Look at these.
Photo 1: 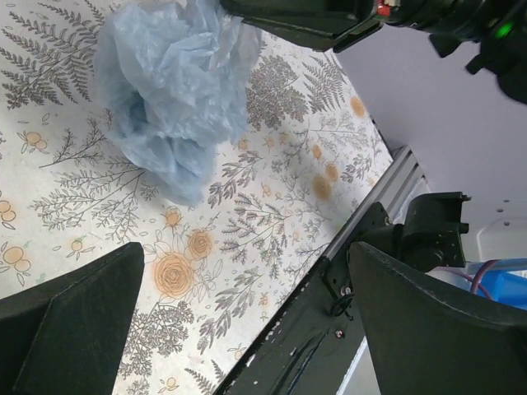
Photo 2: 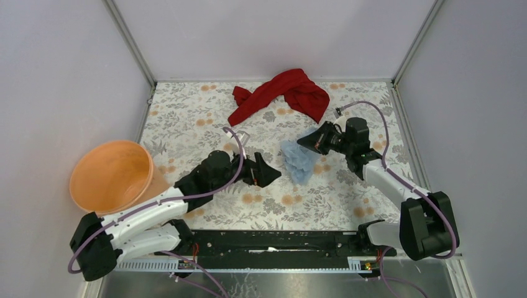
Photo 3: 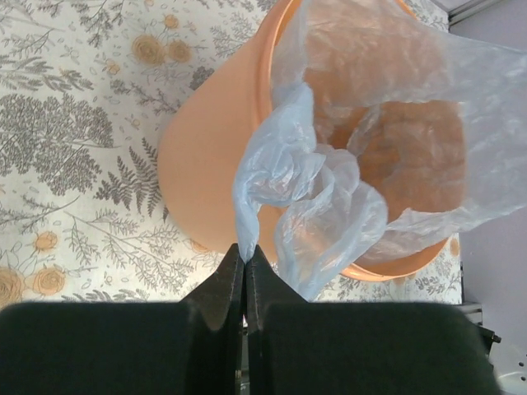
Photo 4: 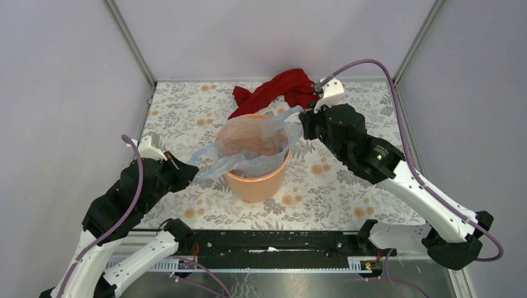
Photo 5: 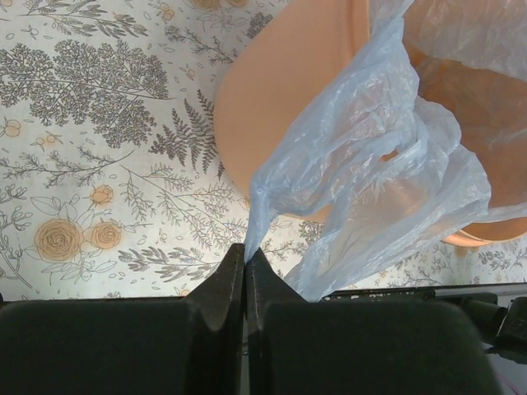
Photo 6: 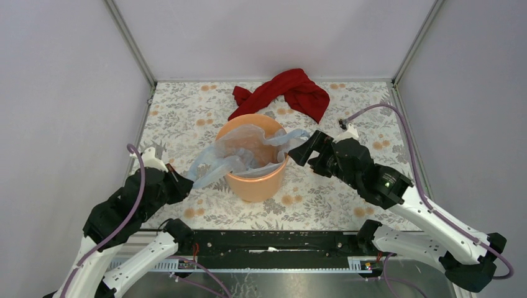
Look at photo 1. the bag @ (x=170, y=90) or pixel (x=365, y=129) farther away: pixel (x=365, y=129)
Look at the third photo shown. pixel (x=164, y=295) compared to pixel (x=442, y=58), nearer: pixel (x=442, y=58)
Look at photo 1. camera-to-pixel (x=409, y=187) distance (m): 0.683
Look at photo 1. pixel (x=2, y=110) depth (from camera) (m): 0.266
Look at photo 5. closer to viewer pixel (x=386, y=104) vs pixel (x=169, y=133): pixel (x=386, y=104)
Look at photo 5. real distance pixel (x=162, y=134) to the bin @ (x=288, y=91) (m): 0.169
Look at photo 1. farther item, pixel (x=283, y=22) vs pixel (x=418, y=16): pixel (x=418, y=16)
